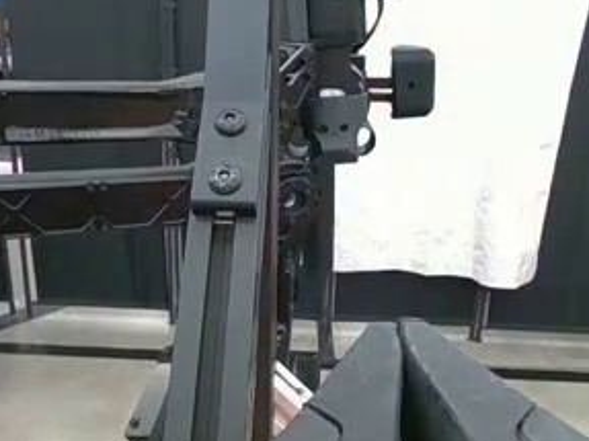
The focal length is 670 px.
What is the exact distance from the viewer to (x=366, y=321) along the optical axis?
8.619 ft

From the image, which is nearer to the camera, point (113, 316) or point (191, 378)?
point (191, 378)

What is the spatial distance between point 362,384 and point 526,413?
19 millimetres

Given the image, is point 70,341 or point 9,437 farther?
point 70,341

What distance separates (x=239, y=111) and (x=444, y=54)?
210.9 cm

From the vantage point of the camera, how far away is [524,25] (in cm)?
211.5

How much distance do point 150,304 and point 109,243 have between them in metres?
0.288

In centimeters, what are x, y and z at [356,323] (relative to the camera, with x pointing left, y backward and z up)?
(-24.8, -263.7, -41.0)

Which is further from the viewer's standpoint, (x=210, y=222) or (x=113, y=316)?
(x=113, y=316)

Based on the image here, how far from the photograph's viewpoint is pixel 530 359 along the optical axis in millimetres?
2325

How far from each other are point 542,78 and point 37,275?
2052mm

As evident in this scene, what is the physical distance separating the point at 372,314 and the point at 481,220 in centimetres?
58.2

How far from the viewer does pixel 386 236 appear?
2431 millimetres

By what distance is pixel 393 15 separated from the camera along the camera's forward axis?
2156 mm

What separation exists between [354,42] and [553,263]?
2128mm

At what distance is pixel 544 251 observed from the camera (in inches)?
94.51

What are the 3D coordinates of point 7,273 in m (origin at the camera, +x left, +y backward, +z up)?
(1.126, -2.662, -0.211)

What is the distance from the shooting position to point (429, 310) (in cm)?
257.1

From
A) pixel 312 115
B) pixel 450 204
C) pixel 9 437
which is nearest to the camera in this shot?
pixel 312 115

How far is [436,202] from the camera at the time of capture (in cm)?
235.7

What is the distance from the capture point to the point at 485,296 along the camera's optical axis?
2.496 m

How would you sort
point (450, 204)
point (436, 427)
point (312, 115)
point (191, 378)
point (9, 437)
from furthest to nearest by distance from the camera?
point (450, 204)
point (9, 437)
point (312, 115)
point (191, 378)
point (436, 427)

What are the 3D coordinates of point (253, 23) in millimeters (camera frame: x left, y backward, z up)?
(12, -198, 58)
